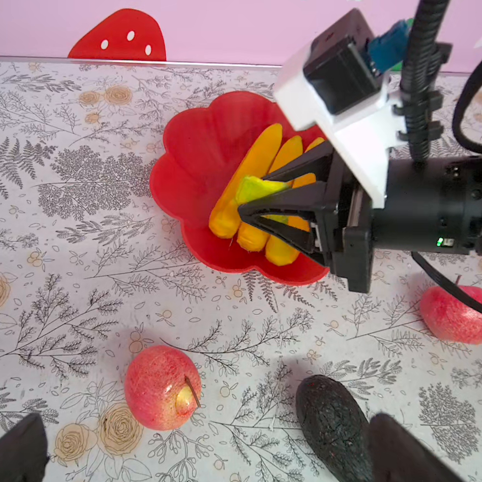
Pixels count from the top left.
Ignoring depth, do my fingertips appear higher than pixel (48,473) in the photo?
yes

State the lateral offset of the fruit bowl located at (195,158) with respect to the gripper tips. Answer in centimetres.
left: 1.4 centimetres

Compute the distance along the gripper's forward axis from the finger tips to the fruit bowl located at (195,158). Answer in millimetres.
approx. 352 millimetres

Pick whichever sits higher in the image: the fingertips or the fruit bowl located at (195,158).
the fruit bowl located at (195,158)

